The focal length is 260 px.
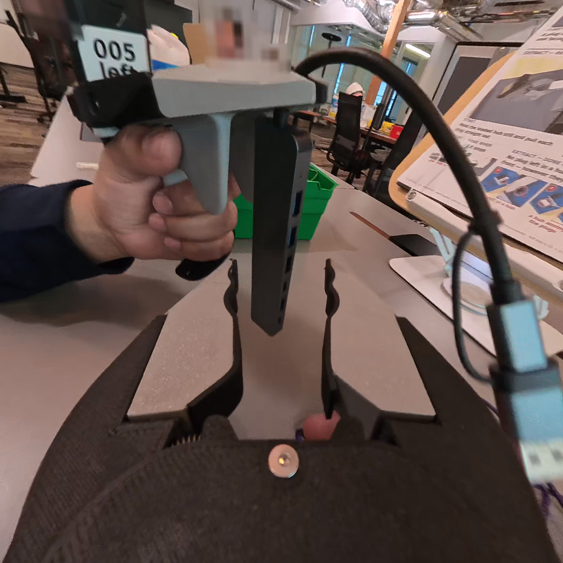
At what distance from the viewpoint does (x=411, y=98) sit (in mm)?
74

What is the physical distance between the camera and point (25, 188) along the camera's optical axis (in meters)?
0.213

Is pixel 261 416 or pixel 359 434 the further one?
pixel 261 416

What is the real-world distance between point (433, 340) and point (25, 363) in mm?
393

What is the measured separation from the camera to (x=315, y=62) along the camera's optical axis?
0.086 m

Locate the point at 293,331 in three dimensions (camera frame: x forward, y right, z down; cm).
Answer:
(27.2, 1.3, 5.3)

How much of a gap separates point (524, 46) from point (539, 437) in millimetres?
484

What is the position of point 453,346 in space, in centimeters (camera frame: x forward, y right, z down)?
(30.4, 20.7, 7.8)

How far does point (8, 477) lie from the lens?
14.2 cm

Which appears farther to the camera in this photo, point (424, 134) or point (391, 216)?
point (424, 134)

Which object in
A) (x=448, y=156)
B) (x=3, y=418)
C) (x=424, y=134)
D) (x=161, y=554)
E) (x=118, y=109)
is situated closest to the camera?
(x=161, y=554)

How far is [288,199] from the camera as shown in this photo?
116 mm

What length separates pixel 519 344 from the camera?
0.224 feet

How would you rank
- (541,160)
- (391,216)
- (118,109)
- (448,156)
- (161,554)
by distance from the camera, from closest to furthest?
(161,554), (448,156), (118,109), (541,160), (391,216)

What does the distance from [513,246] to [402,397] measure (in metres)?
0.295

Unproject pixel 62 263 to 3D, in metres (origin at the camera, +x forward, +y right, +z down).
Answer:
(0.218, -0.185, -0.015)

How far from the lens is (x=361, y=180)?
378.5 centimetres

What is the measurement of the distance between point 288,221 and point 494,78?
422 millimetres

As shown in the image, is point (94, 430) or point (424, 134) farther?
point (424, 134)

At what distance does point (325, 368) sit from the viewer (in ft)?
0.247

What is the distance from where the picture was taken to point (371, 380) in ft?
0.228

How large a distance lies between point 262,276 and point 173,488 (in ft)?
0.398

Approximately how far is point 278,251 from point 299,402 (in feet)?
0.452
